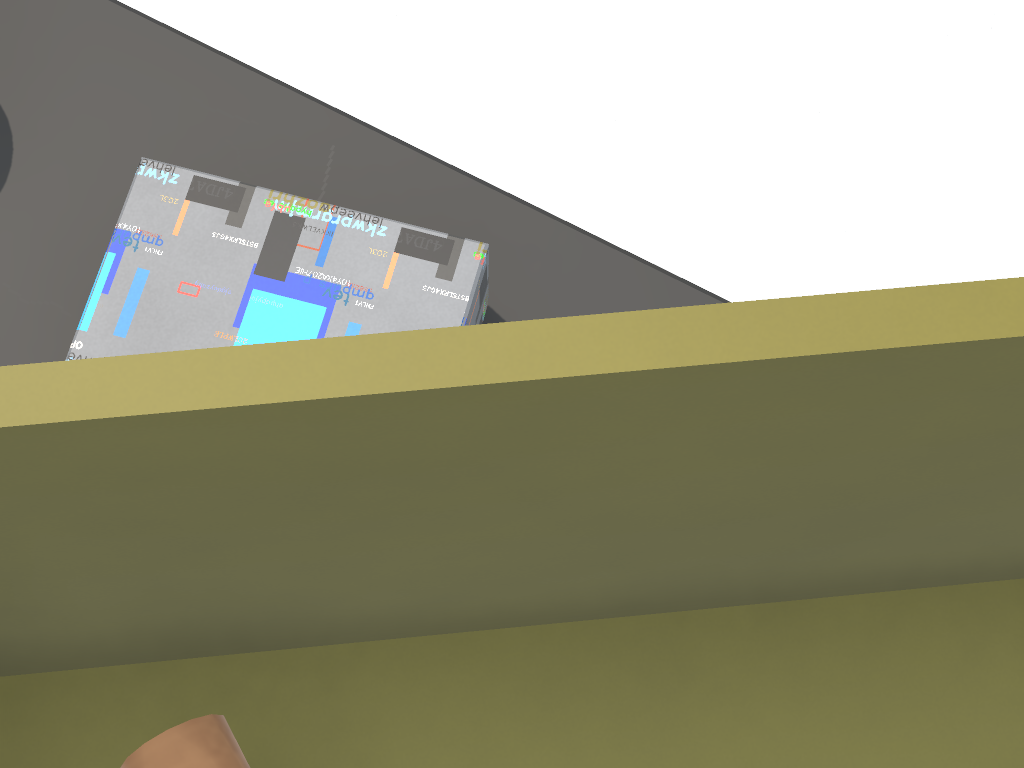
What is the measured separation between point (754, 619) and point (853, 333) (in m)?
0.167

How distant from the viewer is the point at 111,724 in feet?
1.404

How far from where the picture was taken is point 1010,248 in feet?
4.556

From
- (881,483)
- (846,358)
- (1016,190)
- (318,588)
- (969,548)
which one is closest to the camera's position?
(846,358)

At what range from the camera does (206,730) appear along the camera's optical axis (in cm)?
39.4

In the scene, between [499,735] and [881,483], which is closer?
[881,483]

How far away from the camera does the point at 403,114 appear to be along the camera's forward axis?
1419 millimetres

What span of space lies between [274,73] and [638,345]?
1.186 meters

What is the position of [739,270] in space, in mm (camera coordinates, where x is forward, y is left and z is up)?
(1378, -169, 84)

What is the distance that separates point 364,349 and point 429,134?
1.147 m

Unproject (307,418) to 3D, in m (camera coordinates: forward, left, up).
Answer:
(0.287, 0.032, -0.005)

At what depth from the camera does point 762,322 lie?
28.5 centimetres

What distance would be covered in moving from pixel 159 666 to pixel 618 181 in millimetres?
1007

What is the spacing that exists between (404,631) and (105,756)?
74mm

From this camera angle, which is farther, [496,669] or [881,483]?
[496,669]

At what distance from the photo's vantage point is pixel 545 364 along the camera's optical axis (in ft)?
0.924

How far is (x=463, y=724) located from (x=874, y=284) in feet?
3.279

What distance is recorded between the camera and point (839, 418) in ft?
1.029

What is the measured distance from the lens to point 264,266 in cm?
43.1

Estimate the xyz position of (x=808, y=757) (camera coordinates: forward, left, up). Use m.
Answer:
(0.428, -0.068, -0.086)

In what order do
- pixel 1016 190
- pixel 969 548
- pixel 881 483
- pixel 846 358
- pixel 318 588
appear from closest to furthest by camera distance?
pixel 846 358
pixel 881 483
pixel 318 588
pixel 969 548
pixel 1016 190

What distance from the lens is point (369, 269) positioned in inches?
16.96

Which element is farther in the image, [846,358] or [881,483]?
[881,483]
